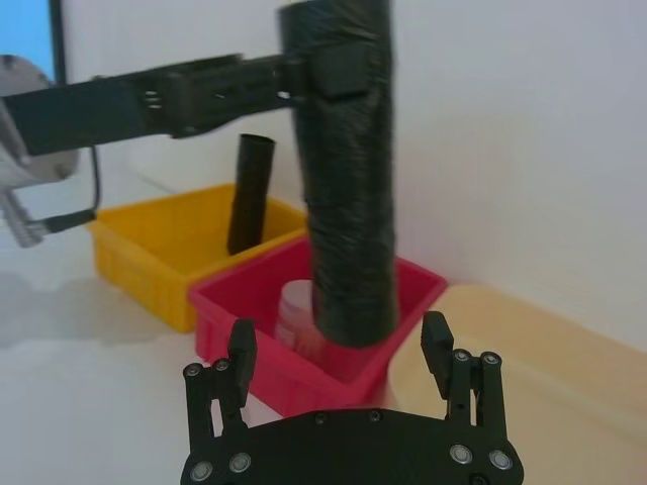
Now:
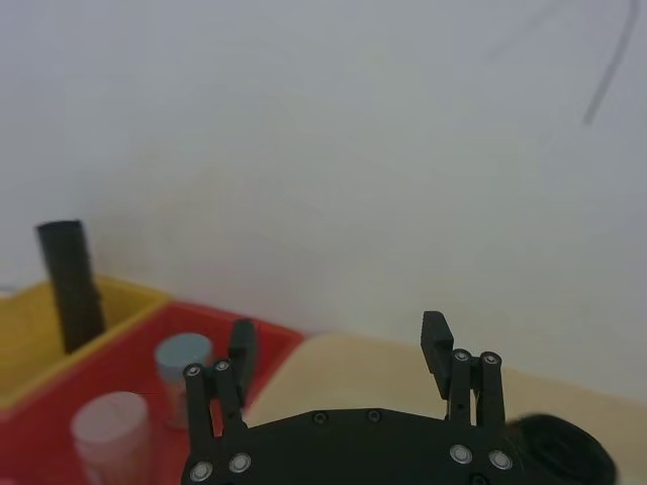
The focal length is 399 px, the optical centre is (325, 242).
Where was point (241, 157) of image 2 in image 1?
[433, 108]
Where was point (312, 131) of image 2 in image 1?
[516, 96]
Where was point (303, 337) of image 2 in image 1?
[448, 283]
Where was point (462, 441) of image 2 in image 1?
on the gripper
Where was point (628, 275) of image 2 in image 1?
out of view
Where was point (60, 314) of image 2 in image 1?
[232, 217]
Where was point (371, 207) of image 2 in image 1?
[552, 176]
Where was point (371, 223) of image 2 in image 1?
[547, 191]
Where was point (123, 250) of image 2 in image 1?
[285, 175]
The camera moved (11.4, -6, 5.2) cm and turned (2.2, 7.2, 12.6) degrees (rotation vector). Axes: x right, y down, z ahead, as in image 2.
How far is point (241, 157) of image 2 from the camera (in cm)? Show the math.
Match in image 1: (433, 108)
Lens distortion: small
Corrected for the turn = (433, 108) rotated by (-2.2, -7.2, -12.6) degrees = (351, 113)
Parallax in x = 351 − 241 = 110 px
Pixels from centre = 351 − 325 = 26 px
Depth = (focal length × move right − pixels from centre × move ahead) ÷ parallax = (399 × 11.4 − 26 × 5.2) ÷ 110 = (4548.6 − 135.2) ÷ 110 = 4413.4 ÷ 110 = 40.1 cm
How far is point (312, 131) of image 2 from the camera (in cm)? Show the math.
Match in image 1: (516, 96)
Lens distortion: small
Corrected for the turn = (516, 96) rotated by (-2.2, -7.2, -12.6) degrees = (424, 89)
Parallax in x = 424 − 312 = 112 px
Pixels from centre = 424 − 325 = 99 px
Depth = (focal length × move right − pixels from centre × move ahead) ÷ parallax = (399 × 11.4 − 99 × 5.2) ÷ 112 = (4548.6 − 514.8) ÷ 112 = 4033.8 ÷ 112 = 36.0 cm
